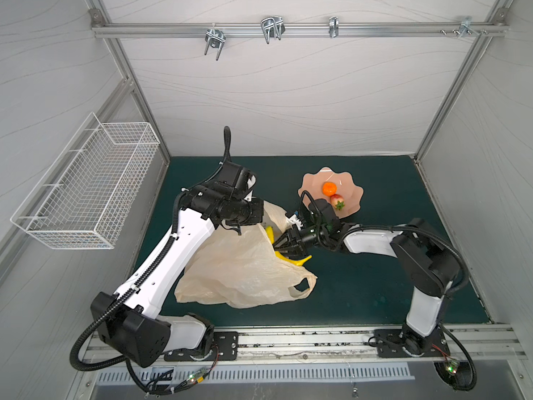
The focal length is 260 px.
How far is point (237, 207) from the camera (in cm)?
56.6
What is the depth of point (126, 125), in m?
0.777
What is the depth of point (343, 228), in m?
0.758
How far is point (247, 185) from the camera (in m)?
0.605
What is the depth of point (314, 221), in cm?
75.4
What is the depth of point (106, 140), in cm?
79.9
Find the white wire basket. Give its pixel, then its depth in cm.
(96, 181), 73.6 cm
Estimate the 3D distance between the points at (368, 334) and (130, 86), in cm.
114.6
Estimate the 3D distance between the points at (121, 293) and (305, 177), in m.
0.781
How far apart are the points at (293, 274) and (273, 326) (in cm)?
21.8
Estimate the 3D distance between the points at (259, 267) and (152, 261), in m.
0.331
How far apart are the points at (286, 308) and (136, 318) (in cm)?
50.9
